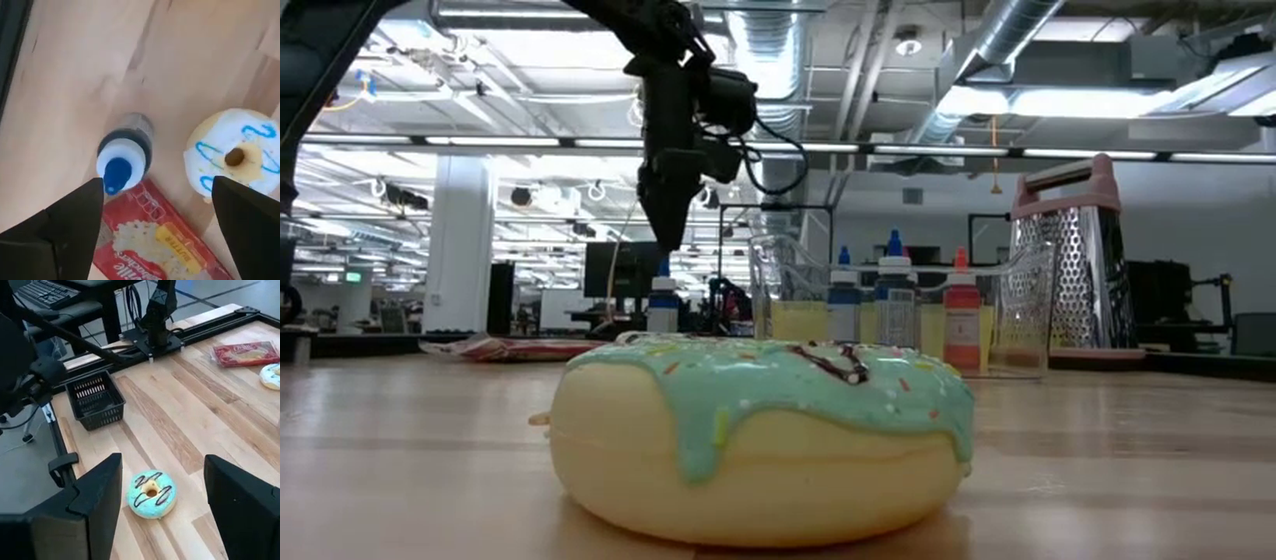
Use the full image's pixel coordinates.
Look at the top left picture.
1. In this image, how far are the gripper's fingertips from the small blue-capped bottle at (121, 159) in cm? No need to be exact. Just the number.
3
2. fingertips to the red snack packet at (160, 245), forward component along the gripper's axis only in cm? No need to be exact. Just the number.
10
